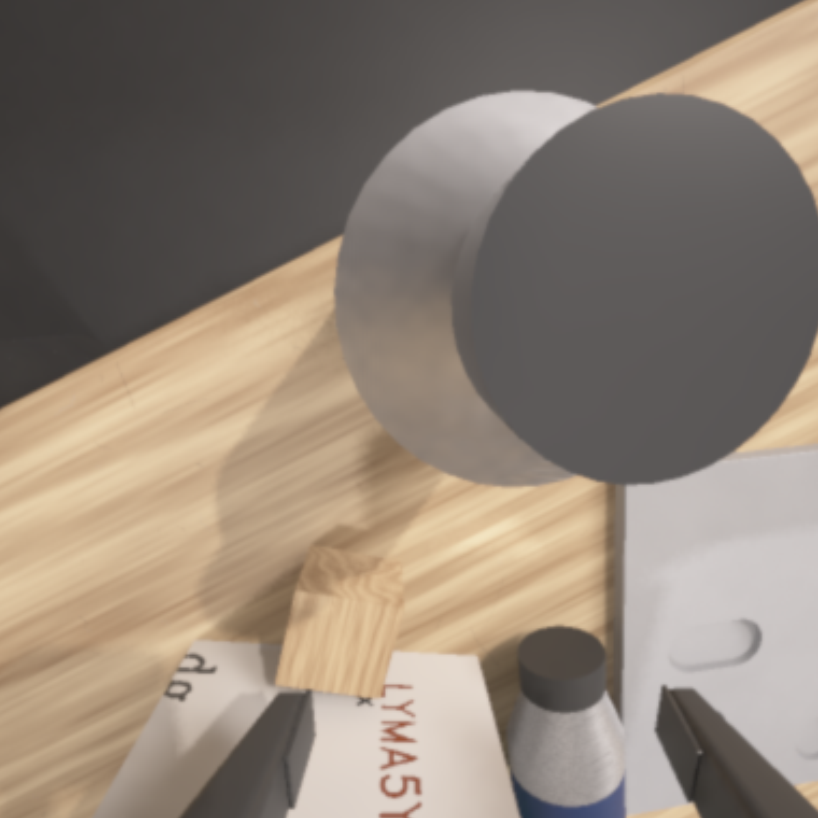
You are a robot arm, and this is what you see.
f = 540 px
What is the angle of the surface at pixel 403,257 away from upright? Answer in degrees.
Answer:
30°
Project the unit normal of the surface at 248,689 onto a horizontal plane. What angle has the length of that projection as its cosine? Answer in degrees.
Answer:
0°
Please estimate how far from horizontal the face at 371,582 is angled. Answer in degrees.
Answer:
90°
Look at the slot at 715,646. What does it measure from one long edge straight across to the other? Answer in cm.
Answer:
2 cm
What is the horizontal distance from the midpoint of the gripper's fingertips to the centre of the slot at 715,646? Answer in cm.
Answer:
11 cm
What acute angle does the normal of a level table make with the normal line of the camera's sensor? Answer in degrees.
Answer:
10°
